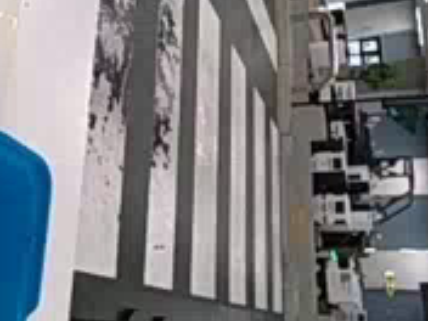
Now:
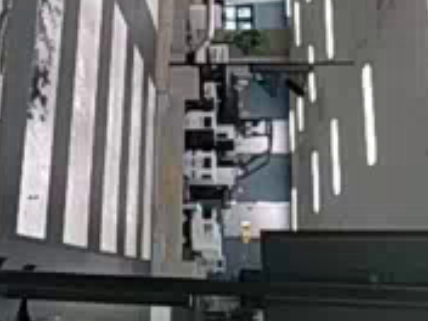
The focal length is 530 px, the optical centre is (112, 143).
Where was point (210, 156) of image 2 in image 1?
[342, 200]
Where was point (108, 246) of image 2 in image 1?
[237, 298]
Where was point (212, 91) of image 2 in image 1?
[341, 130]
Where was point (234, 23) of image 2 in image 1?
[359, 57]
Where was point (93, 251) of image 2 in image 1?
[222, 303]
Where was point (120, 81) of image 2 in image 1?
[241, 125]
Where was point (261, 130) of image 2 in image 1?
[399, 169]
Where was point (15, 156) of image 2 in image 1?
[140, 205]
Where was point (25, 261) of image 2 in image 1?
[153, 313]
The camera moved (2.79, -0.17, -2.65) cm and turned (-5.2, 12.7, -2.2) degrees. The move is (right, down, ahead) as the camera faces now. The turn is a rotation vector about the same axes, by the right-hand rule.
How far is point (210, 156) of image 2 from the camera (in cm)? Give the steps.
In image 1: (342, 200)
Lens distortion: small
Without the rotation = (342, 200) rotated by (5.2, -12.7, 2.2) degrees = (211, 155)
Disparity in x = 211 - 210 = 1 px, too small to triangulate
Depth ~ 948.1 cm
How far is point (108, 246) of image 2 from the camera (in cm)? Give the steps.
In image 1: (237, 298)
Lens distortion: small
Without the rotation = (237, 298) rotated by (5.2, -12.7, 2.2) degrees = (111, 246)
Disparity in x = 111 - 108 = 3 px, too small to triangulate
Depth ~ 447.7 cm
